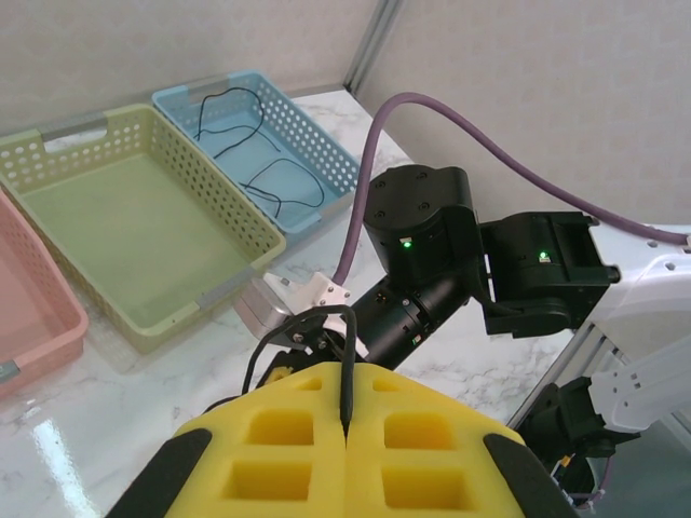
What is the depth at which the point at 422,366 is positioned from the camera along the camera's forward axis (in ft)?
1.99

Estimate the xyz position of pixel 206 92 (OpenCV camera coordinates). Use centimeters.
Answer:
(-21.7, -26.3, 66.2)

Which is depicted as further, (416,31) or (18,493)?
(416,31)

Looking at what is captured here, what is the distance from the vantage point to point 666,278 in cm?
27.5

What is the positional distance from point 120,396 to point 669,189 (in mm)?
819

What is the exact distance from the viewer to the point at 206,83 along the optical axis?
0.65 metres

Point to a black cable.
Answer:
[348,345]

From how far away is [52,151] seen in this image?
51.4cm

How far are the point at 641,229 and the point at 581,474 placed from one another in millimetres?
481

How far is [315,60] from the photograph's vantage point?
0.87 metres

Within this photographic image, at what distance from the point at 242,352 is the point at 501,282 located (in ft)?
1.13

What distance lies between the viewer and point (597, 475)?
2.042 feet

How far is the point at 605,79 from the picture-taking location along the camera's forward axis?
66.1 cm

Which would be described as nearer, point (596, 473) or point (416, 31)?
point (596, 473)

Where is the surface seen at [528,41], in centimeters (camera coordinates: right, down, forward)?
(31.9, -37.4, 71.9)

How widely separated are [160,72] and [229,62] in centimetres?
12.6

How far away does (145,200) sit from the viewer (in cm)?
58.4

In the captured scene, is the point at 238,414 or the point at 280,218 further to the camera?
the point at 280,218
